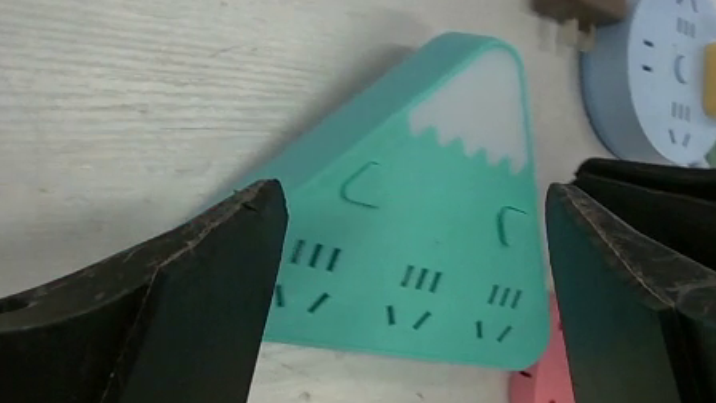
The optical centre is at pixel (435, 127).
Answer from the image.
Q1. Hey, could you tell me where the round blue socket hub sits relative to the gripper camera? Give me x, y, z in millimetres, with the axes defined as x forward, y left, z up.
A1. [307, -101, 24]

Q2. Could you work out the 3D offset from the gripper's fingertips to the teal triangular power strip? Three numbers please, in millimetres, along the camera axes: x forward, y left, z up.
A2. [61, 2, -23]

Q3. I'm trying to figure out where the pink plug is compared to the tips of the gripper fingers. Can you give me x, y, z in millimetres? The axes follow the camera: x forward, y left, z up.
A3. [128, -52, -103]

